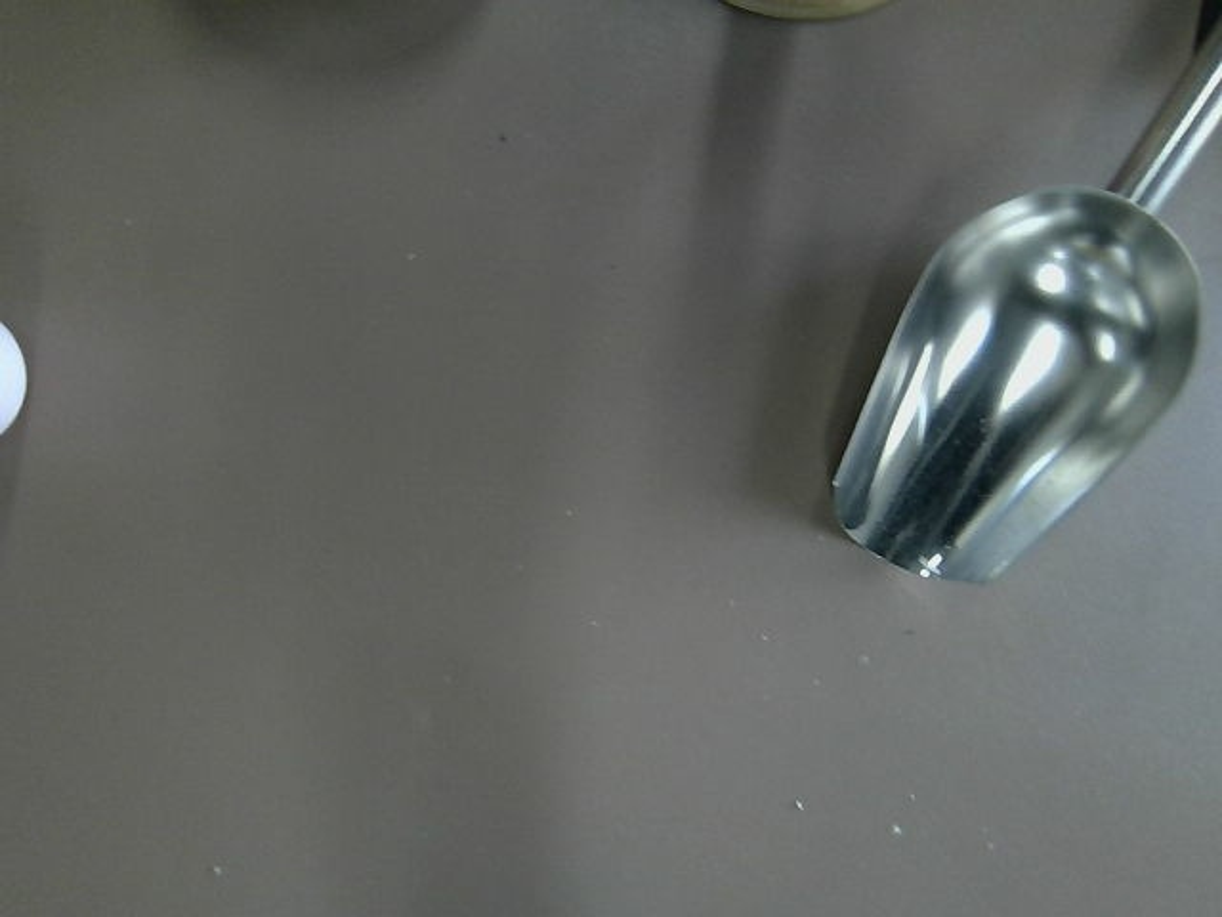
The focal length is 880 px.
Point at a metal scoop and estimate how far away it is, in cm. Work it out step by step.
Location: (1045, 335)
Edges: (974, 220), (1162, 408)
Apparent size = sqrt((1162 - 974)**2 + (408 - 220)**2) = 266 px
True size ~ 9.4 cm
Distance = focal length * true size / apparent size = 880 * 9.4 / 266 = 31.1 cm
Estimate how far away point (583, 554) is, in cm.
34.4
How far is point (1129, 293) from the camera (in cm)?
31.2
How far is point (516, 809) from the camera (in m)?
0.346
